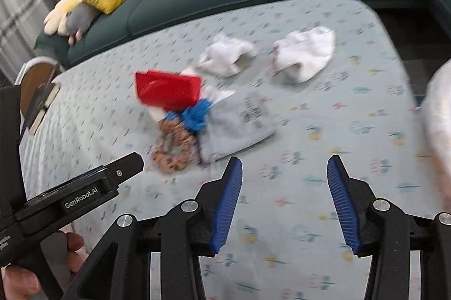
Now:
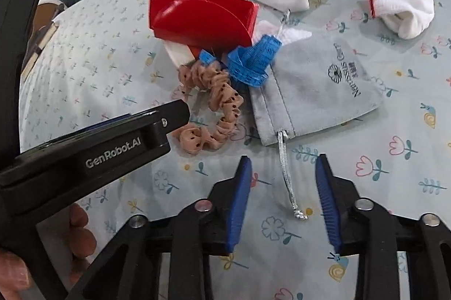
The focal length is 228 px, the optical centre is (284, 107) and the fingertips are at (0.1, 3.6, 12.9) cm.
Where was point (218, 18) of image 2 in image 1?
[175, 92]
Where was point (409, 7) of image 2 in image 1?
[303, 58]
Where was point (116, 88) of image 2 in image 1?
[119, 138]
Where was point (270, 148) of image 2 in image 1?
[211, 164]
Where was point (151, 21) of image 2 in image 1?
[138, 94]
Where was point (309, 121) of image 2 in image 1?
[230, 147]
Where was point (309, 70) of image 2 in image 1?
[230, 116]
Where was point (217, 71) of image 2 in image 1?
[178, 123]
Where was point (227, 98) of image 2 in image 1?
[182, 138]
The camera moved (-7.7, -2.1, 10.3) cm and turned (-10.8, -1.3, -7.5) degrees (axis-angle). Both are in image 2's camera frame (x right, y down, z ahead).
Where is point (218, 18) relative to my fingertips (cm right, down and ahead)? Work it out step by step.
Same point in image 1: (175, 92)
Lens distortion: too large to triangulate
Depth ≈ 15.6 cm
Right of the camera ≈ -4.9 cm
Down from the camera ≈ -6.6 cm
Offset = (right, down, depth) − fingertips = (-4.9, -6.6, 15.6) − (0.1, 3.6, 12.9) = (-5.0, -10.2, 2.7) cm
If I closed now, would that point be between the fingertips? no
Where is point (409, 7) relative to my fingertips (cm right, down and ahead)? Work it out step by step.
Same point in image 1: (303, 58)
Lens distortion: too large to triangulate
Depth ≈ 17.7 cm
Right of the camera ≈ 11.9 cm
Down from the camera ≈ -9.4 cm
Offset = (right, down, depth) − fingertips = (11.9, -9.4, 17.7) − (0.1, 3.6, 12.9) = (11.8, -13.0, 4.8) cm
If I closed now, would that point be between the fingertips? no
